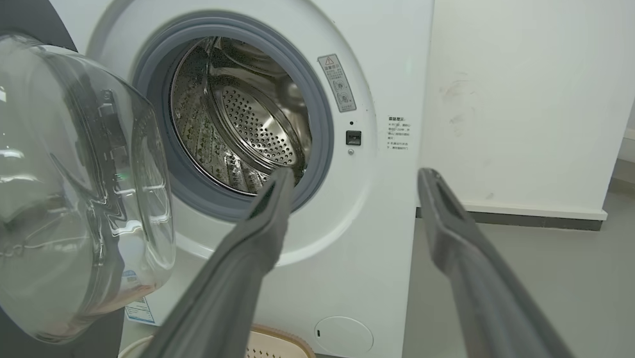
(1) Check which of point (610, 160) and point (194, 34) is farther from the camera. Reply in plain English.
Solution: Point (610, 160) is deeper.
(2) Find the difference in distance from the camera, point (575, 318) versus point (415, 127). Reply in plain English.
Solution: Close to 28.6 cm.
(3) Need depth of point (266, 220) from the camera. Reply in plain English.
Solution: It's roughly 9.1 cm from the lens.
